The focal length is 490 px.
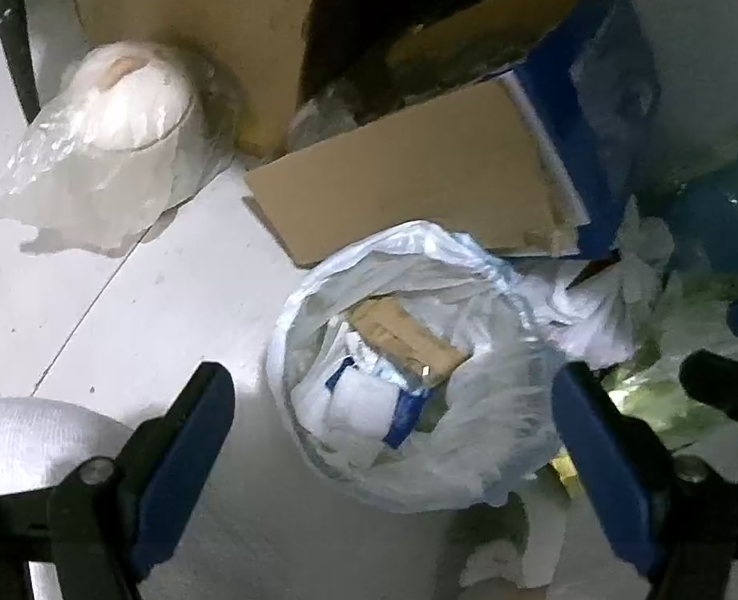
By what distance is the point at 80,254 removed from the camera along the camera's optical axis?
0.594 metres

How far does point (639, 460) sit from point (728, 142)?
0.644m

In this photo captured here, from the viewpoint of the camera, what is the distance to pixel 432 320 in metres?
0.509

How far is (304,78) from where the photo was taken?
510 millimetres

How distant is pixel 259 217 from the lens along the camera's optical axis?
671mm

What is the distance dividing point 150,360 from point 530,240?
47.8 centimetres

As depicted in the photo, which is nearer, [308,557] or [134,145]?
[134,145]

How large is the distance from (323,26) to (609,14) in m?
0.285

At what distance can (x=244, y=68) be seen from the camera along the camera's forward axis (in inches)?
20.86

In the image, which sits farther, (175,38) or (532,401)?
(175,38)

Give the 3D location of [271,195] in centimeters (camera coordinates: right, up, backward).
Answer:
(-11.7, 12.2, -56.8)

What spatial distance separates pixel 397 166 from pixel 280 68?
0.711ft

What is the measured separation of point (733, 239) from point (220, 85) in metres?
0.721

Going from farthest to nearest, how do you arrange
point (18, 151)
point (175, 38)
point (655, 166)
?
1. point (655, 166)
2. point (175, 38)
3. point (18, 151)

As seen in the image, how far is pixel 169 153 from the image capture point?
51.3 cm

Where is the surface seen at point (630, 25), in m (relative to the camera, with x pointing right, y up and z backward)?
(0.261, 0.266, -0.383)

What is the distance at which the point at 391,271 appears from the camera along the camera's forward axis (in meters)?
0.435

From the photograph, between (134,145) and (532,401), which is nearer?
(532,401)

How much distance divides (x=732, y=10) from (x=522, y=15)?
0.807 feet

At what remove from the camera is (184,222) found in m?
0.642

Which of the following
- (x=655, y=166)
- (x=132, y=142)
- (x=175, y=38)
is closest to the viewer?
(x=132, y=142)

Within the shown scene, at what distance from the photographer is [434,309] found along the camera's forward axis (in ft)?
1.632

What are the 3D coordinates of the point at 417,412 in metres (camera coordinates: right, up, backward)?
(0.049, -0.118, -0.508)
